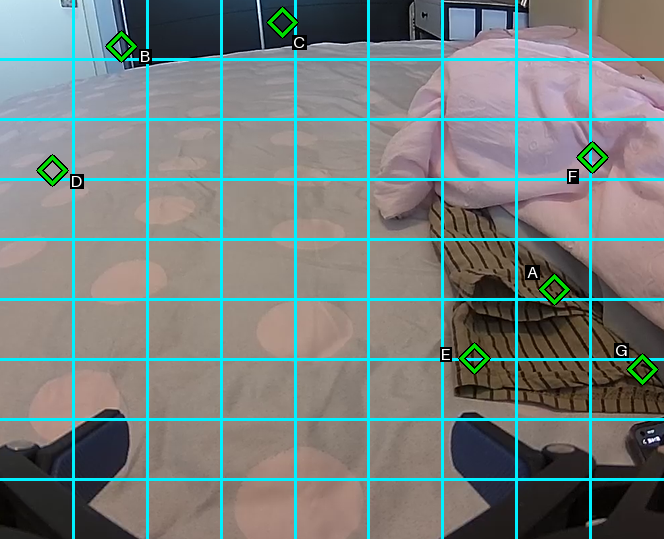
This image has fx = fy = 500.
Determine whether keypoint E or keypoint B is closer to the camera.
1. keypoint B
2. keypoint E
2. keypoint E
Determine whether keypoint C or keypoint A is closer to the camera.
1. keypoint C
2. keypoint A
2. keypoint A
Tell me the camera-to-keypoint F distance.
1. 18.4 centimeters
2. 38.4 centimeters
2. 38.4 centimeters
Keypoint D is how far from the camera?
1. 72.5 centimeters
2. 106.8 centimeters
1. 72.5 centimeters
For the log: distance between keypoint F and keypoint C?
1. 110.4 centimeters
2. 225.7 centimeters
2. 225.7 centimeters
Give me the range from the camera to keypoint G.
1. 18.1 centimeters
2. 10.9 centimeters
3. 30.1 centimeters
3. 30.1 centimeters
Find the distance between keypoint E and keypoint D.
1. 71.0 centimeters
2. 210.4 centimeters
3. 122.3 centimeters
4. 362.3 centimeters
1. 71.0 centimeters
